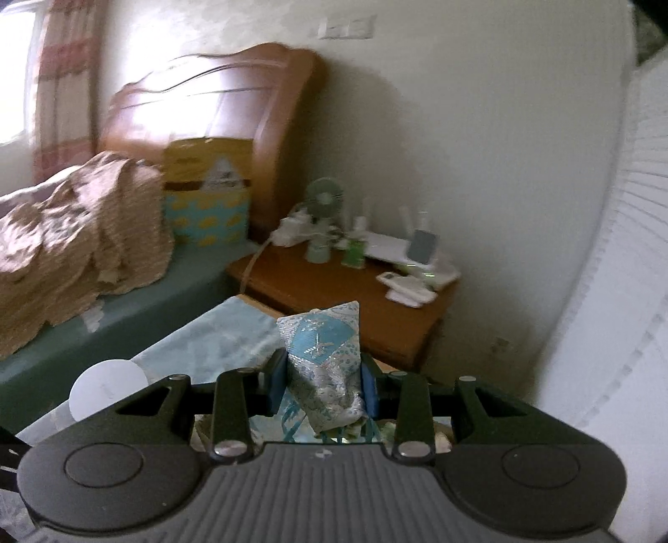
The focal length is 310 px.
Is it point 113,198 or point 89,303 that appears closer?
point 89,303

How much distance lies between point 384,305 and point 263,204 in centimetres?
44.5

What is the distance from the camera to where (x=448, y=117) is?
0.667m

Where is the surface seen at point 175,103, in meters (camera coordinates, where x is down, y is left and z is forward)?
(-0.775, 0.643, 1.020)

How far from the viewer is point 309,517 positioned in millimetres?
39

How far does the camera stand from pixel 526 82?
513 mm

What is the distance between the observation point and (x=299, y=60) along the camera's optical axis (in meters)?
0.703

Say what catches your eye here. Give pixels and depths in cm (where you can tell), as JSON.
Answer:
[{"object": "rumpled blanket", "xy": [78, 234], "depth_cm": 57.6}, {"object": "little desk fan", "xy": [323, 200], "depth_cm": 71.7}, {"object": "nightstand", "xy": [347, 296]}]

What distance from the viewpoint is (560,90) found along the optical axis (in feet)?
1.535

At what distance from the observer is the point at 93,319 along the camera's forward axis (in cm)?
52.5

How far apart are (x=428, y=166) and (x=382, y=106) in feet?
0.694

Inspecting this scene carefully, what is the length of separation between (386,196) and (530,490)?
0.873 m

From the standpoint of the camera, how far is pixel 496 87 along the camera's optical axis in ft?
1.846

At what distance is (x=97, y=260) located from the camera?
0.599m

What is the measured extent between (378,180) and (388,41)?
42.3 centimetres

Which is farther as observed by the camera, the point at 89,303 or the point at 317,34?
the point at 317,34

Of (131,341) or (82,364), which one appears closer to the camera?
(82,364)

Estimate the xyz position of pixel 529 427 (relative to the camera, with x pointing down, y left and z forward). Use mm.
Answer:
(33, -48, 57)
